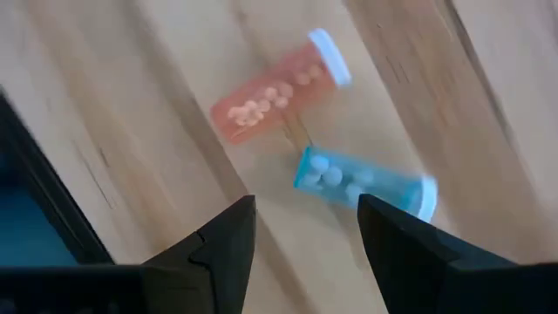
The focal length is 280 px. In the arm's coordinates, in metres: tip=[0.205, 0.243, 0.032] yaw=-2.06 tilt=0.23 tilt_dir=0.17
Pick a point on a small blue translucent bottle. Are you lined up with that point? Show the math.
Small blue translucent bottle: at (336, 177)
Going straight down, the gripper lands at: (315, 180)
Gap right in the picture ≈ 0.010 m
Gap up in the picture ≈ 0.002 m
Picture right, in the arm's axes = (cos(yaw), sin(yaw)) = (cos(-2.06), sin(-2.06)) = (-0.470, -0.883)
Picture up, in the arm's axes = (-sin(yaw), cos(yaw)) = (0.883, -0.470)
Move = gap right · picture right + gap up · picture up = 0.010 · (-0.470, -0.883) + 0.002 · (0.883, -0.470) = (-0.003, -0.010) m
Target = tip + move = (0.205, 0.243) + (-0.003, -0.010) = (0.202, 0.233) m
Distance to move = √((-0.003)² + (-0.010)²) = 0.010 m
Lined up (within 0.02 m)? 0.010 < 0.02, so yes
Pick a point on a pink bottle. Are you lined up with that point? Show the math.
Pink bottle: at (309, 74)
Going straight down, the gripper lands at: (315, 180)
Gap right in the picture ≈ -0.004 m
Gap up in the picture ≈ 0.053 m
Picture right, in the arm's axes = (cos(yaw), sin(yaw)) = (cos(-2.06), sin(-2.06)) = (-0.470, -0.883)
Picture up, in the arm's axes = (-sin(yaw), cos(yaw)) = (0.883, -0.470)
Move = gap right · picture right + gap up · picture up = -0.004 · (-0.470, -0.883) + 0.053 · (0.883, -0.470) = (0.049, -0.021) m
Target = tip + move = (0.205, 0.243) + (0.049, -0.021) = (0.254, 0.222) m
Distance to move = √(0.049² + (-0.021)²) = 0.053 m
Lined up (within 0.02 m)? 0.053 ≥ 0.02, so no
